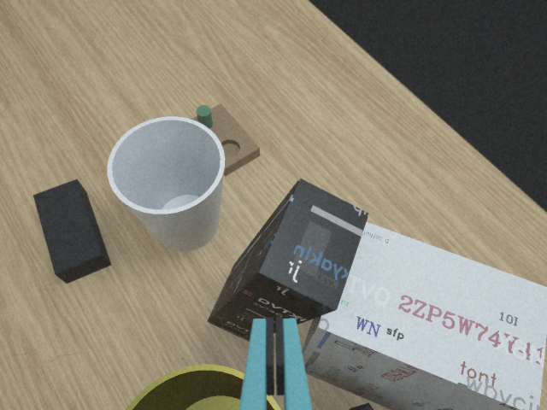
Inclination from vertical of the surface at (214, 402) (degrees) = 90
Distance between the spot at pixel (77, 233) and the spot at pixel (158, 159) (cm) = 8.3
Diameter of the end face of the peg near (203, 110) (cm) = 1.2
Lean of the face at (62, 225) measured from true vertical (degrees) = 90
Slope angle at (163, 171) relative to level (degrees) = 82
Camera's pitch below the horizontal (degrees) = 62
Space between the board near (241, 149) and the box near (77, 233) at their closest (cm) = 10.4
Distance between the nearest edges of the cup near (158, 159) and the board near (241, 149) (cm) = 2.5
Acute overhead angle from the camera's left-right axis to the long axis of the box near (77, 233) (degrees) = 64
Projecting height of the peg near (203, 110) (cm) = 1.8
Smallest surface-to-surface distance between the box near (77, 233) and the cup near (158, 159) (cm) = 3.7
